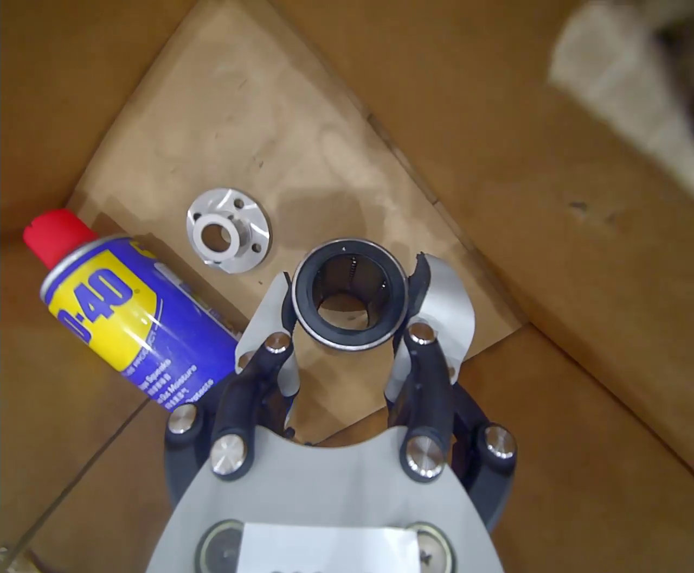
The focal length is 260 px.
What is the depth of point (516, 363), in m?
0.16
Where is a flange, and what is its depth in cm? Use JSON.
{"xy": [229, 229], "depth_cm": 15.2}
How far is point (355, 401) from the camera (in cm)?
21.9
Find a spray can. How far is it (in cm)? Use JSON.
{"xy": [120, 320], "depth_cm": 13.7}
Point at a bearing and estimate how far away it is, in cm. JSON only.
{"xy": [326, 332], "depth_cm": 9.9}
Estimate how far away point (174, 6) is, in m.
0.12
